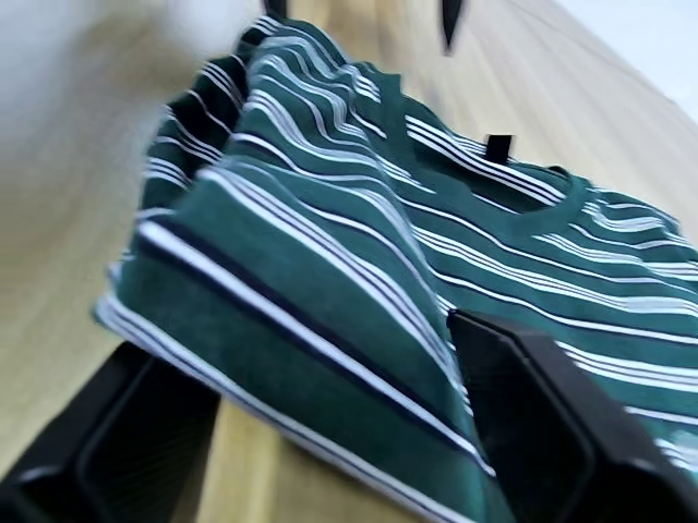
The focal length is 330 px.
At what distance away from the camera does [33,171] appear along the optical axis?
110 millimetres

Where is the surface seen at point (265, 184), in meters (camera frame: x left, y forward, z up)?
(0.022, 0.087, 0.026)

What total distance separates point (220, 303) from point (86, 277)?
0.197 ft

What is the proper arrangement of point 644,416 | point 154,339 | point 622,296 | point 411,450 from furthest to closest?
point 622,296 > point 644,416 > point 411,450 > point 154,339

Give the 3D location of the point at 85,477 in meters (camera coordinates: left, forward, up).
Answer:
(0.037, 0.046, -0.028)

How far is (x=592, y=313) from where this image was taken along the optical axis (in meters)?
0.166

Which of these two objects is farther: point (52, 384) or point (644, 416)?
point (644, 416)

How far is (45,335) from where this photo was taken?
0.086m

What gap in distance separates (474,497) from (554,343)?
0.048m

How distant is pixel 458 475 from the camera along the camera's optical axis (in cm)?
8.8

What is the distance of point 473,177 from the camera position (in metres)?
0.193

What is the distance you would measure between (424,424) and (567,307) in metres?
0.118

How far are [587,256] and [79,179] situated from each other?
0.812ft

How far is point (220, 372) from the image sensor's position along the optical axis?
0.228ft

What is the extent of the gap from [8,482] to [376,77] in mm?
234

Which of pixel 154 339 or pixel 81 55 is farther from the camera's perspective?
pixel 81 55

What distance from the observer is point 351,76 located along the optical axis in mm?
192

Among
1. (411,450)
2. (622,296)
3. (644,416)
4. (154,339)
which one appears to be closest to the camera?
(154,339)

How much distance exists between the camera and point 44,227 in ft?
0.332

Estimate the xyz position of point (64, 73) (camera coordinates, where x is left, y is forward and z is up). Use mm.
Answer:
(120, 138, 88)

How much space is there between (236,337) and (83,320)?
5.4cm

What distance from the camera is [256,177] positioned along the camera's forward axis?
3.42 inches

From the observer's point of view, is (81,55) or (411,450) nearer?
(411,450)
